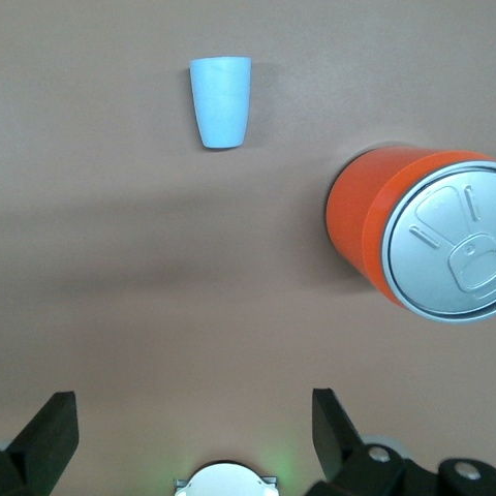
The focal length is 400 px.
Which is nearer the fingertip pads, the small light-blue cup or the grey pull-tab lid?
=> grey pull-tab lid
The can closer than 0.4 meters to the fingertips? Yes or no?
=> Yes
